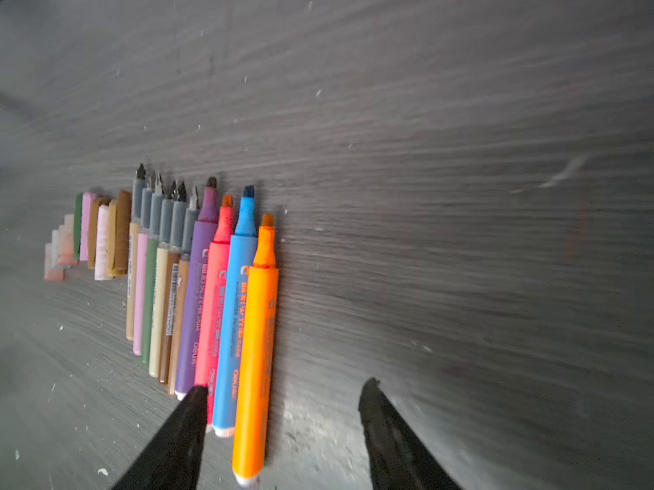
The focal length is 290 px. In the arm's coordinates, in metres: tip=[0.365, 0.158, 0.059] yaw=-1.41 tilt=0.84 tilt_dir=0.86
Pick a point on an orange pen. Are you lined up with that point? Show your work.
Orange pen: pixel (262, 286)
Where the gripper would land if it went straight down: (341, 366)
Gap right in the picture: about -0.035 m
Gap up in the picture: about 0.033 m
Picture right, in the arm's axes = (cos(yaw), sin(yaw)) = (cos(-1.41), sin(-1.41)) = (0.160, -0.987)
Picture up, in the arm's axes = (-sin(yaw), cos(yaw)) = (0.987, 0.160)
Move = gap right * picture right + gap up * picture up = -0.035 * (0.160, -0.987) + 0.033 * (0.987, 0.160) = (0.027, 0.040) m
Goal = tip + move = (0.365, 0.158) + (0.027, 0.040) = (0.392, 0.198) m
Length of the move = sqrt(0.027^2 + 0.040^2) = 0.048 m
Lined up (within 0.02 m)? 0.048 >= 0.02, so no
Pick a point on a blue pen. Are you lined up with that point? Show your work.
Blue pen: pixel (245, 238)
Where the gripper would land if it went straight down: (341, 366)
Gap right in the picture: about -0.046 m
Gap up in the picture: about 0.056 m
Picture right, in the arm's axes = (cos(yaw), sin(yaw)) = (cos(-1.41), sin(-1.41)) = (0.160, -0.987)
Picture up, in the arm's axes = (-sin(yaw), cos(yaw)) = (0.987, 0.160)
Move = gap right * picture right + gap up * picture up = -0.046 * (0.160, -0.987) + 0.056 * (0.987, 0.160) = (0.048, 0.054) m
Goal = tip + move = (0.365, 0.158) + (0.048, 0.054) = (0.413, 0.212) m
Length of the move = sqrt(0.048^2 + 0.054^2) = 0.072 m
Lined up (within 0.02 m)? 0.072 >= 0.02, so no
